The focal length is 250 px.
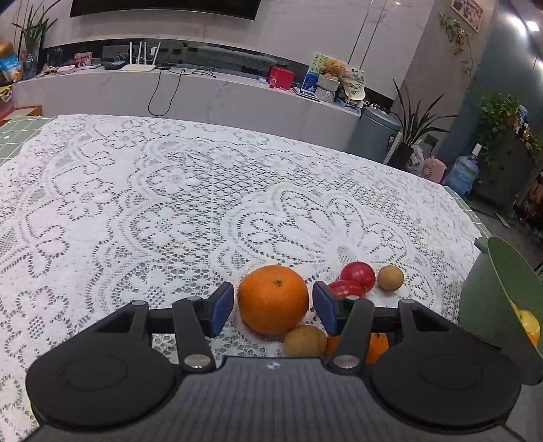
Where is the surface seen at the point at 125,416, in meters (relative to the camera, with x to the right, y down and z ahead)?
(-0.029, 0.038, 0.033)

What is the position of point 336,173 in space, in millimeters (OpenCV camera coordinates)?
(102, -86, 392)

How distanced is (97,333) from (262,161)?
31.8 cm

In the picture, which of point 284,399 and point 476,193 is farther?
point 476,193

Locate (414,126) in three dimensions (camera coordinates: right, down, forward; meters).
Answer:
(1.095, -0.774, 1.625)

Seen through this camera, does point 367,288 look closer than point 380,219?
Yes

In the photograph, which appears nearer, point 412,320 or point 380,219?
point 412,320

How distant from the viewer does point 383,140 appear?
1337 mm

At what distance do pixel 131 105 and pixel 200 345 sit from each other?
5.007ft

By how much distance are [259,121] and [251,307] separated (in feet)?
4.664

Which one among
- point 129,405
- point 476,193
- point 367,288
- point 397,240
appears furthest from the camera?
point 476,193

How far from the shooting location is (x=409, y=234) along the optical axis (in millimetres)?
322

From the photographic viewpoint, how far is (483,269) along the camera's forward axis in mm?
184

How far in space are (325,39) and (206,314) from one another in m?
1.778

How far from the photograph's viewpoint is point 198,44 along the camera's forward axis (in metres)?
1.232

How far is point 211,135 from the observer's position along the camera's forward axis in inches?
14.67

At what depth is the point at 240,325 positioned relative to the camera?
16.5 cm

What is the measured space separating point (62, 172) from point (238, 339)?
0.886 ft

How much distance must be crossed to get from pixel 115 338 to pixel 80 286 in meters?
0.123

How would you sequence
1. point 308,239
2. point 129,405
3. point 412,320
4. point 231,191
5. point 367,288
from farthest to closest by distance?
point 231,191 → point 308,239 → point 367,288 → point 412,320 → point 129,405

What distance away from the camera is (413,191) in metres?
0.455

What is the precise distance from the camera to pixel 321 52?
1.363 metres

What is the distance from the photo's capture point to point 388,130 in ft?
4.230
